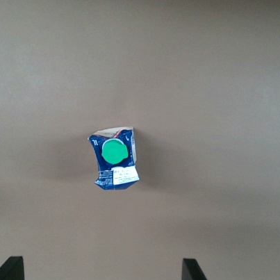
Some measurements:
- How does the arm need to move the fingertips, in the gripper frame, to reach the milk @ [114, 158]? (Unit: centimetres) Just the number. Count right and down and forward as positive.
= 0.2, -4.8, 20.0
